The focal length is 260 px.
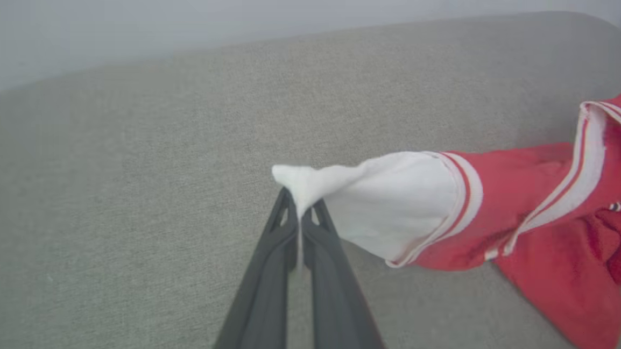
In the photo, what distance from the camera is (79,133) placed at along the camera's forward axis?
0.859 ft

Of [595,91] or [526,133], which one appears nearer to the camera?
[526,133]

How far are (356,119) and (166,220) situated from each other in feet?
0.67

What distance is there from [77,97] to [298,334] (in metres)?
0.35

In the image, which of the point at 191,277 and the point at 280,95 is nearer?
the point at 191,277

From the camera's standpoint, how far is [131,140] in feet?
0.84

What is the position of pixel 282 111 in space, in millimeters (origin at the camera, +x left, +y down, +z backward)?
(30, -68, -281)

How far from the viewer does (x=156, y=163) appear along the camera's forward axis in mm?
244

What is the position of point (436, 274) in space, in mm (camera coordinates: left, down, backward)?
(-102, 81, -212)

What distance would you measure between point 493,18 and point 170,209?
539mm

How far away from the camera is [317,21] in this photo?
1.642ft

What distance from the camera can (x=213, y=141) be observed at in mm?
259

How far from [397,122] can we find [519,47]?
0.882 ft

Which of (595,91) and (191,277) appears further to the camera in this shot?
(595,91)

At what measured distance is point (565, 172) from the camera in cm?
17.7

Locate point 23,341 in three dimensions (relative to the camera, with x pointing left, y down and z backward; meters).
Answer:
(0.208, 0.122, -0.173)

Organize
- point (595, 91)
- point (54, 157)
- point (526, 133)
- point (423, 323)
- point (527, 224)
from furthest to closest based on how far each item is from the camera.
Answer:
point (595, 91) > point (526, 133) > point (54, 157) > point (423, 323) > point (527, 224)

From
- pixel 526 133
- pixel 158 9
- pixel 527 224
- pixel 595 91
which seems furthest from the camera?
pixel 158 9

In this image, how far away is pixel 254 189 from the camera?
23.4cm

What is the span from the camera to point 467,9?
56.7cm

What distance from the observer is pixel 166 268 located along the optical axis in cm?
20.0

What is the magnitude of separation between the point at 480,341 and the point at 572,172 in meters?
0.14

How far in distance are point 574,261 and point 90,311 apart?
0.37 meters
